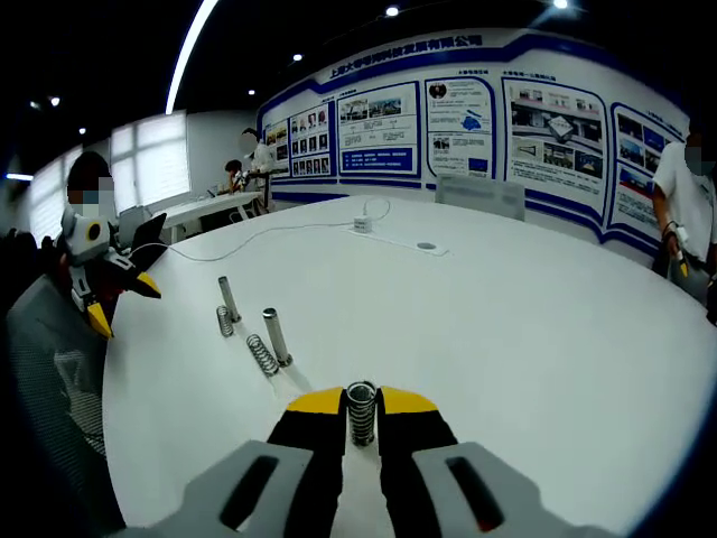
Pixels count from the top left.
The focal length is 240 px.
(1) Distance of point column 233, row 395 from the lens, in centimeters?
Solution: 16.5cm
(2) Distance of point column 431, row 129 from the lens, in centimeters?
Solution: 187.2cm
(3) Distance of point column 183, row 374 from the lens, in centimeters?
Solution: 17.3cm
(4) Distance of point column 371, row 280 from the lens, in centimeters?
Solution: 35.2cm
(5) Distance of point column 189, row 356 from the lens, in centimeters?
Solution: 19.7cm
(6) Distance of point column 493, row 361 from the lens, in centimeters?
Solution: 19.4cm
